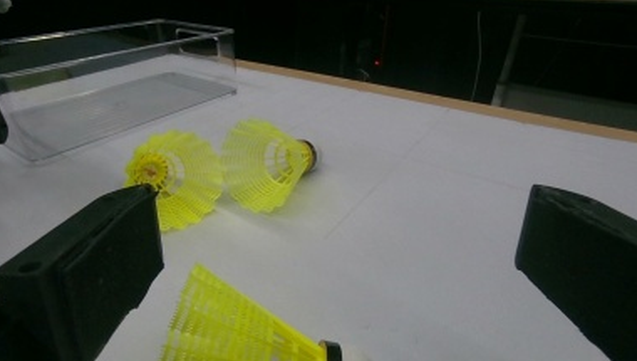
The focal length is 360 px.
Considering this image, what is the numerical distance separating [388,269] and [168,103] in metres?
0.305

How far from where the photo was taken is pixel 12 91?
271 mm

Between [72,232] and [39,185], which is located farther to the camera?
[39,185]

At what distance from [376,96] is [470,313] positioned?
338mm

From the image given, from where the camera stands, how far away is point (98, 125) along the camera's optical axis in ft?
1.096

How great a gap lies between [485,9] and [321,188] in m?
1.083

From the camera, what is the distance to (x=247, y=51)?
1513mm

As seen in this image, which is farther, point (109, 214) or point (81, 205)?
point (81, 205)

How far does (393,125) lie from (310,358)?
304 millimetres

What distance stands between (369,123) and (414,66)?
158.7 centimetres

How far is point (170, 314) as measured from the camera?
0.594ft

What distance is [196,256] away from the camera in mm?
218

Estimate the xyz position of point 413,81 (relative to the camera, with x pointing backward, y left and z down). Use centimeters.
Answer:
(-187.1, -48.2, -50.4)

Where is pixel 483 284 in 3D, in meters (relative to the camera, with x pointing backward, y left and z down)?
(-0.206, -0.093, 0.059)

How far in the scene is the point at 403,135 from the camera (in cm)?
37.6

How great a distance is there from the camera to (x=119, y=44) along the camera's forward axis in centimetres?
45.9

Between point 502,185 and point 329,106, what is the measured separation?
217 mm

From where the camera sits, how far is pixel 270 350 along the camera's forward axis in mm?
124

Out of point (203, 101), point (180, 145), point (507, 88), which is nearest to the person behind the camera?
point (180, 145)

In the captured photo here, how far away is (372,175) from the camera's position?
0.304m

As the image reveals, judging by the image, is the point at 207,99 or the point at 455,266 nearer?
the point at 455,266

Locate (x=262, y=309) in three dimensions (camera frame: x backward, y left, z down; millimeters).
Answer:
(-136, 21, 49)

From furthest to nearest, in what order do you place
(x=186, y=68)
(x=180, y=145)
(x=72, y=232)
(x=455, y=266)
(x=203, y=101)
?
(x=203, y=101), (x=186, y=68), (x=180, y=145), (x=455, y=266), (x=72, y=232)
